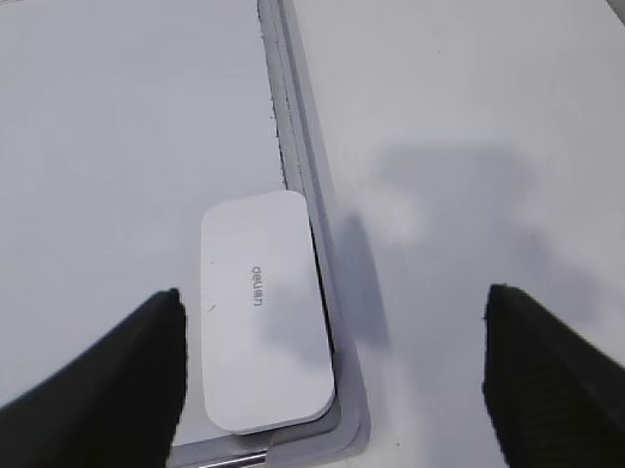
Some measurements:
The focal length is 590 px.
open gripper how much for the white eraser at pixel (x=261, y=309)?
It's about 0.061 m across.
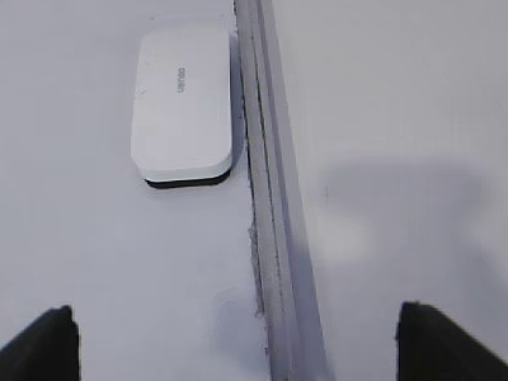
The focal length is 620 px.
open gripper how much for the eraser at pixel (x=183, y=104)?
It's about 0.064 m across.
